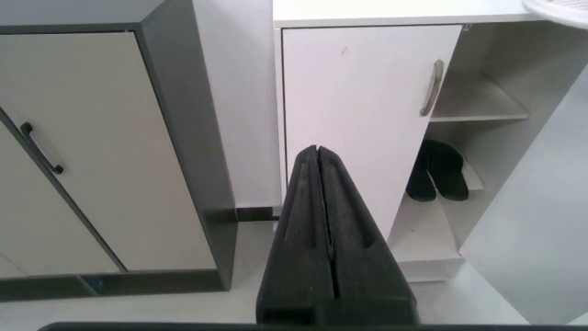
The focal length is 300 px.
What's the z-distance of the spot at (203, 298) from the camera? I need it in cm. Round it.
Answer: Approx. 87 centimetres
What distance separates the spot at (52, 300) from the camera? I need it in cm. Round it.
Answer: Approx. 87 centimetres
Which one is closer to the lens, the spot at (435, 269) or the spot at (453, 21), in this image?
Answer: The spot at (453, 21)
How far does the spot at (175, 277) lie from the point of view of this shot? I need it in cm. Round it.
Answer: Approx. 81 centimetres
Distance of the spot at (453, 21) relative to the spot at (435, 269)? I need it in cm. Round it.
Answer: Approx. 71 centimetres
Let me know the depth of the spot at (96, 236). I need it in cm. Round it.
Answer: Approx. 67 centimetres
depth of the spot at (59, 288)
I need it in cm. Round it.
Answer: Approx. 85 centimetres
